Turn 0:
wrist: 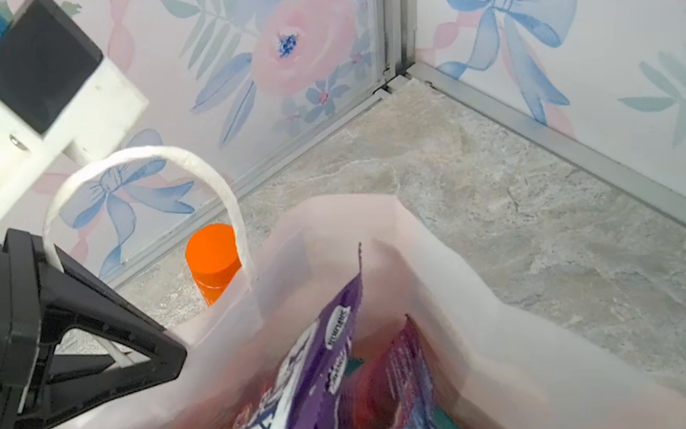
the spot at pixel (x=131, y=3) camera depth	0.48 m
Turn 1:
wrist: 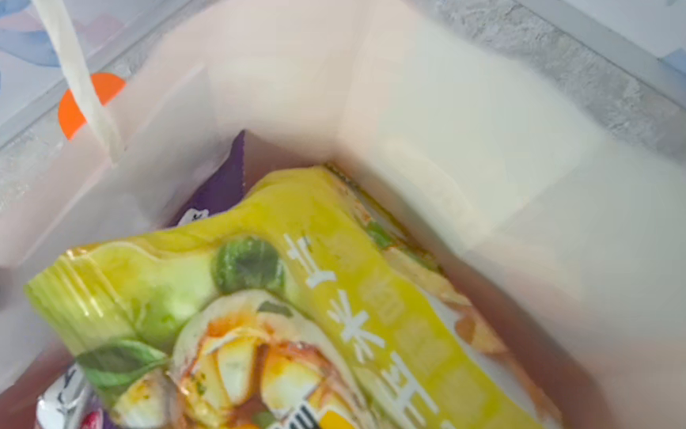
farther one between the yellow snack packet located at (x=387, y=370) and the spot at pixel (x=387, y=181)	The spot at pixel (x=387, y=181)
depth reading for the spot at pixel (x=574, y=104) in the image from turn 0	0.62 m
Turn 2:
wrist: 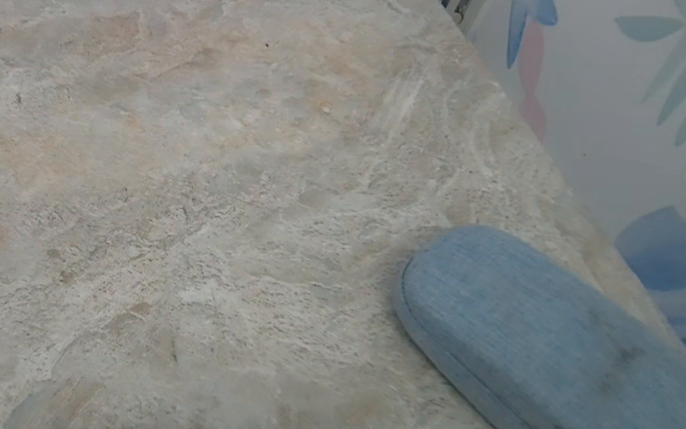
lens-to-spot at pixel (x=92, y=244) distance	0.21 m
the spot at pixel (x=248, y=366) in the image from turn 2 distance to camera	0.21 m
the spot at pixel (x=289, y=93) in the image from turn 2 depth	0.33 m
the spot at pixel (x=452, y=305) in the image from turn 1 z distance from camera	0.15 m
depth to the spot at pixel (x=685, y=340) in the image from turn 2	0.37 m
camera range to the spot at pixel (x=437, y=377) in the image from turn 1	0.13 m
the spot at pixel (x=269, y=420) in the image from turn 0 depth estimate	0.21 m
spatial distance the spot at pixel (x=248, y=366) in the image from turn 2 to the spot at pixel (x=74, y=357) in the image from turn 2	0.07 m
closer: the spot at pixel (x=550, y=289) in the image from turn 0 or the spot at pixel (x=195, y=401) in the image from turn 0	The spot at pixel (x=195, y=401) in the image from turn 0
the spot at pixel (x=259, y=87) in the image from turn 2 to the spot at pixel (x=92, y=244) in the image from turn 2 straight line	0.15 m
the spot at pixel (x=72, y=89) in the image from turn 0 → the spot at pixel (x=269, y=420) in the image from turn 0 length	0.14 m
